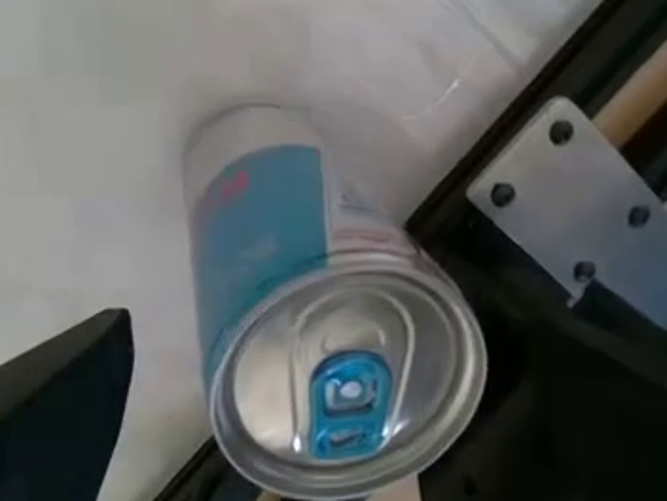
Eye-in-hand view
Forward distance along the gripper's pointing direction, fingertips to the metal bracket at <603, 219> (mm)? Around 131 millimeters forward.
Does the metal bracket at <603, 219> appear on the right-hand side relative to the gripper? yes
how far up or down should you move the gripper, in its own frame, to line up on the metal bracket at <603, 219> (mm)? The gripper should go 23 millimeters down.
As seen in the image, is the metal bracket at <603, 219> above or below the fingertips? In the image, the metal bracket at <603, 219> is above the fingertips.
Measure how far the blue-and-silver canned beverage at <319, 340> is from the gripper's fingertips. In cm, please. 1.7 centimeters, roughly.
